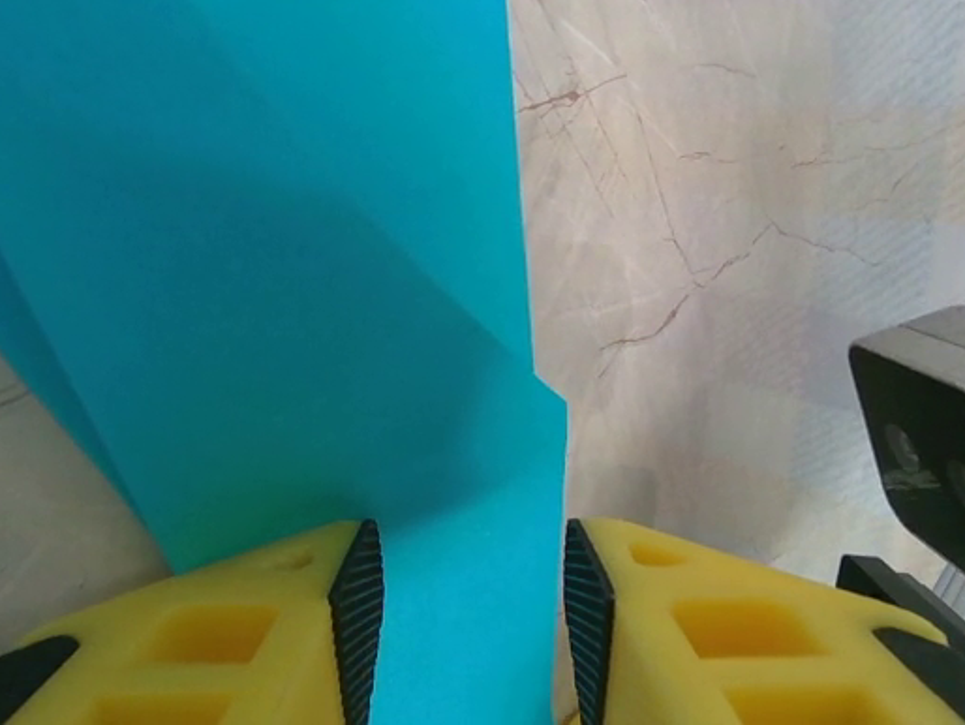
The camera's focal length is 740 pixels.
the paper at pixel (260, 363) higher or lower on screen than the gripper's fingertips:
higher
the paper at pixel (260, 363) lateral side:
left
